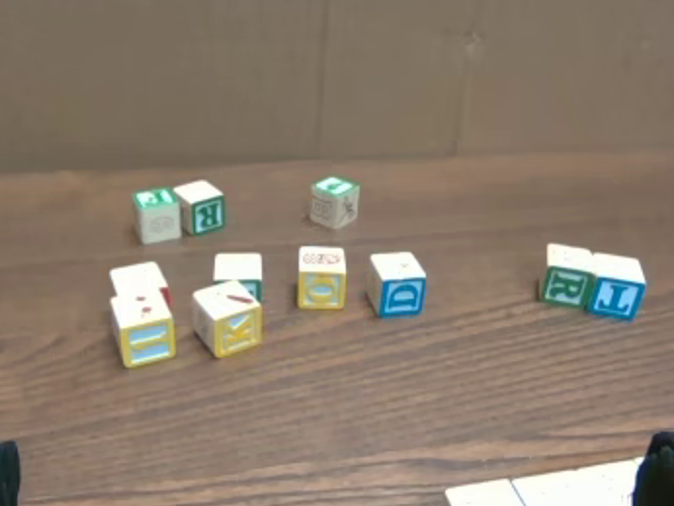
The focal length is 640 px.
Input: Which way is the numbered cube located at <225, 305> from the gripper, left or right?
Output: Left.
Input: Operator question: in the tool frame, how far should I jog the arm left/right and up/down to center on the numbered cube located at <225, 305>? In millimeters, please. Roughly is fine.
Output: Left: 45 mm / down: 125 mm.
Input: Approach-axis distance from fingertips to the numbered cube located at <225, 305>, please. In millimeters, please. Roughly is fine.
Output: 246 mm.
